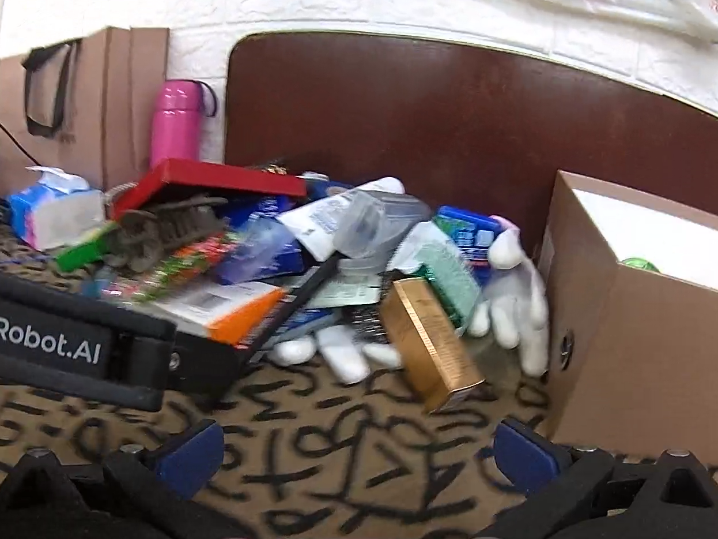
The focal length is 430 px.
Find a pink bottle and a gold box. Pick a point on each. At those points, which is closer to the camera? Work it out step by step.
Pink bottle: pixel (176, 122), depth ≈ 46.3 cm
Gold box: pixel (428, 344), depth ≈ 25.1 cm
Depths: 25.1 < 46.3
Closer: gold box
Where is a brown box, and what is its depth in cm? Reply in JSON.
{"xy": [684, 350], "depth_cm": 18.0}
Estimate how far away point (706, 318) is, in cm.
16.7
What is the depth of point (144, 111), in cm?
47.9
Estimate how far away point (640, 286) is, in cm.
17.5
